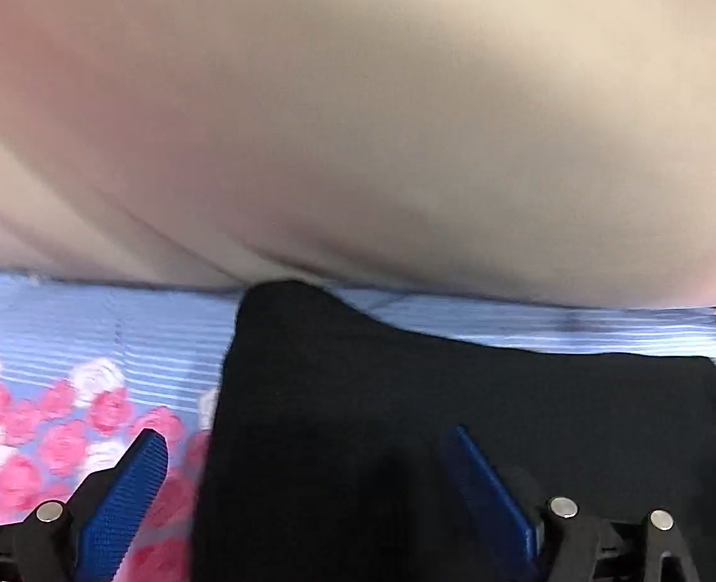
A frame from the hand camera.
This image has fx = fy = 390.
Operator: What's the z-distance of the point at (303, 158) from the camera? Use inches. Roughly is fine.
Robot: 5 inches.
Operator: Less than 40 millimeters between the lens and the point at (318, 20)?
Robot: No.
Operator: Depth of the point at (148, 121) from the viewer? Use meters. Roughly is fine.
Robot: 0.13 meters.
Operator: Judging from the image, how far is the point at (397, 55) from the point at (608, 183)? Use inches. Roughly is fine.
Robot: 4 inches.
